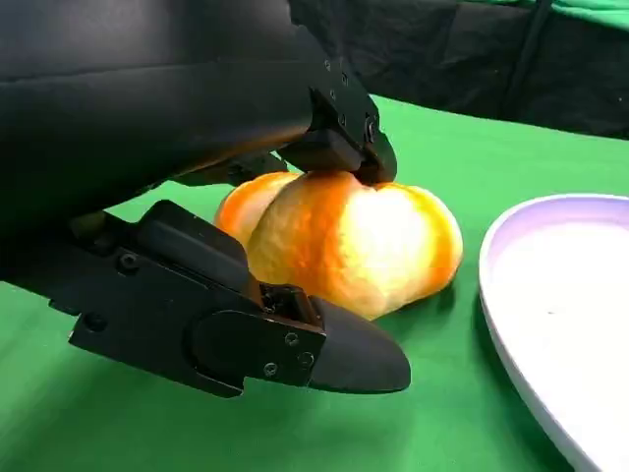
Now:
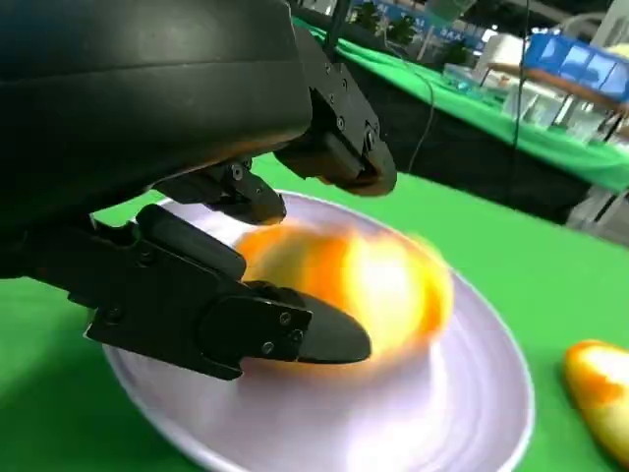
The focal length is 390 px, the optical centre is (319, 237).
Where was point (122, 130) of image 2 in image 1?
on the gripper
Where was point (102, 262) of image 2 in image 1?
on the gripper
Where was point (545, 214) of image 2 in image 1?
out of view
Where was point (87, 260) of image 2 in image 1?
on the gripper
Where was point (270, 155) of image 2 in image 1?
[523, 148]
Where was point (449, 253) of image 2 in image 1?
out of view
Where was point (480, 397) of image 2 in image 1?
out of view
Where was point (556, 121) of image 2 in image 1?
out of view
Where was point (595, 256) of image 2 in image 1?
out of view
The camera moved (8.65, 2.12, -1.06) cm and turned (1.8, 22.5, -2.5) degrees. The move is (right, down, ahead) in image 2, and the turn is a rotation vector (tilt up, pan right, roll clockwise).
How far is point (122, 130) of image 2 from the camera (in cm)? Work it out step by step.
Same point in image 1: it moves with the camera, so can't triangulate
Estimated depth: about 5.6 cm
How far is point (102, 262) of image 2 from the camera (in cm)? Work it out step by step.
Same point in image 1: it moves with the camera, so can't triangulate
Estimated depth: about 7.7 cm
